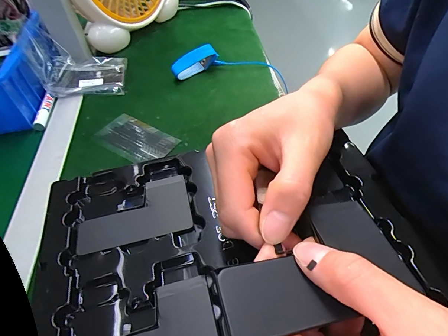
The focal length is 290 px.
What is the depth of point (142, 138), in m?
0.375
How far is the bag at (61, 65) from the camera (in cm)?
44.4
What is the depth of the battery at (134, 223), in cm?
25.5
